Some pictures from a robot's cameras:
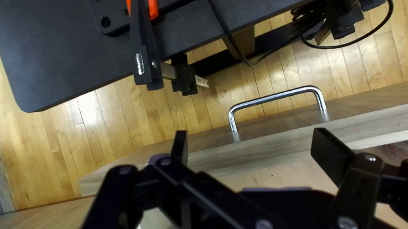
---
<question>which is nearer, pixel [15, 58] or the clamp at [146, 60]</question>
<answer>clamp at [146, 60]</answer>
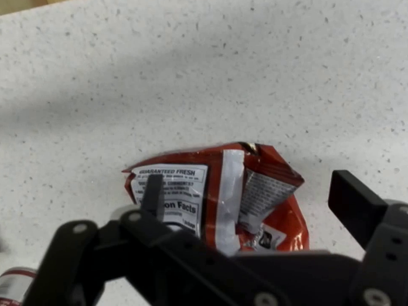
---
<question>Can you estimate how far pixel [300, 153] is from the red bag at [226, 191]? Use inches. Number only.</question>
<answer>2.3</answer>
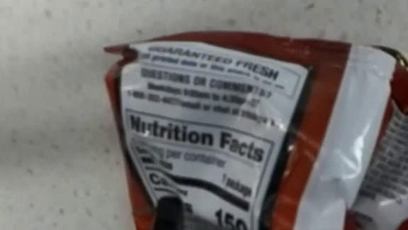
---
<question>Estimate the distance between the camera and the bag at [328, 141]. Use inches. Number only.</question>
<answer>5.0</answer>
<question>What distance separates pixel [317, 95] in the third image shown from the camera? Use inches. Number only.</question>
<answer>5.1</answer>
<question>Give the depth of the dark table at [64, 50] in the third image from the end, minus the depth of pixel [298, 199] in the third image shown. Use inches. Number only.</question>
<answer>5.7</answer>
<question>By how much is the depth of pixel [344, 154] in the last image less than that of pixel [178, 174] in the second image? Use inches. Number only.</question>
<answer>3.0</answer>
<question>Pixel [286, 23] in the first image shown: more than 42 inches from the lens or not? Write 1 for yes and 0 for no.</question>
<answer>0</answer>
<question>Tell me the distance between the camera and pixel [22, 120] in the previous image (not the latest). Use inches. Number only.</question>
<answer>8.2</answer>
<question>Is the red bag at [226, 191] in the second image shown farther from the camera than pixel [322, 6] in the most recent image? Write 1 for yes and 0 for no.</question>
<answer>1</answer>
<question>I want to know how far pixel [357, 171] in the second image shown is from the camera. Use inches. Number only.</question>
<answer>8.6</answer>
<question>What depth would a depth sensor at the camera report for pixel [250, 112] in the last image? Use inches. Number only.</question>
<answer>5.3</answer>
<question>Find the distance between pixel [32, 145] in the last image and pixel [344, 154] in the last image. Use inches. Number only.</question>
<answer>4.6</answer>
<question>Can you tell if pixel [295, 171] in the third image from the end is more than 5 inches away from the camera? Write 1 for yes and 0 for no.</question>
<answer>1</answer>
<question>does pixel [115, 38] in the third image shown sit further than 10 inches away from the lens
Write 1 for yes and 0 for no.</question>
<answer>0</answer>
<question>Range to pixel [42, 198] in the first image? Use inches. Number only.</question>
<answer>48.3</answer>
